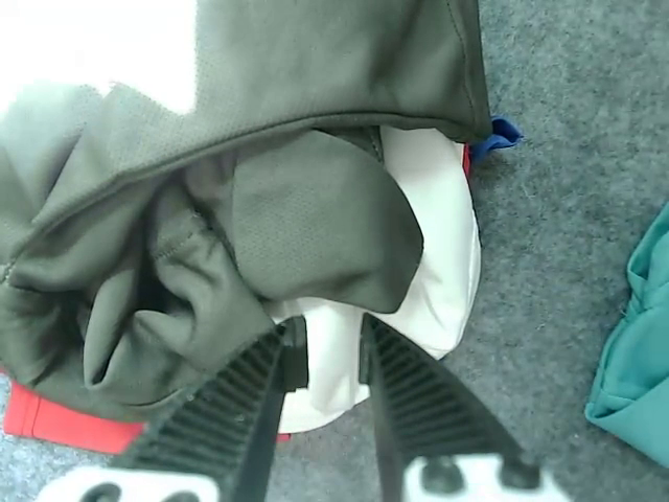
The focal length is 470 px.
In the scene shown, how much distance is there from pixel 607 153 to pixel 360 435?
0.655ft

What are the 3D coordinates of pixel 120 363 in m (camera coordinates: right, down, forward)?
(-0.067, 0.035, 0.150)

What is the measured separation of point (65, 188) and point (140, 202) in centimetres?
2.0

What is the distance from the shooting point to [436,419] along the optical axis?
87 mm

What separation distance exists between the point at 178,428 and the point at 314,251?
66 millimetres

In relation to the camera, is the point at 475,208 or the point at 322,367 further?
the point at 475,208

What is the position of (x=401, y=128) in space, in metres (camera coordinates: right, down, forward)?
(0.023, -0.041, 0.156)

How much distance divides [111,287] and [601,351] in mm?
242

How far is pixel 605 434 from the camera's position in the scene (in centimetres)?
25.8

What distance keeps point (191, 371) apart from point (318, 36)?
0.12 metres

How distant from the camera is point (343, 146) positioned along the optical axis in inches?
5.50

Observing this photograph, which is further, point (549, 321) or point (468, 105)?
point (549, 321)

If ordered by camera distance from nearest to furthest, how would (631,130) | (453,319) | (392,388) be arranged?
(392,388)
(453,319)
(631,130)

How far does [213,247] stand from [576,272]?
0.20m

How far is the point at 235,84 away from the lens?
5.20 inches

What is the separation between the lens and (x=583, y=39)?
0.779 ft

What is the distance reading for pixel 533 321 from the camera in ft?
0.83

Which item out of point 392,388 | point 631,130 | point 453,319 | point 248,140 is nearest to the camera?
point 392,388

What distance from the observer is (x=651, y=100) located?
9.44 inches

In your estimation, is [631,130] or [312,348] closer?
[312,348]

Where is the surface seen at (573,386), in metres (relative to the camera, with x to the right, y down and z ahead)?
(0.130, 0.073, 0.257)

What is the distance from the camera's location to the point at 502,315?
254 millimetres

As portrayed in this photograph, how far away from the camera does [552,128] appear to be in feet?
0.80
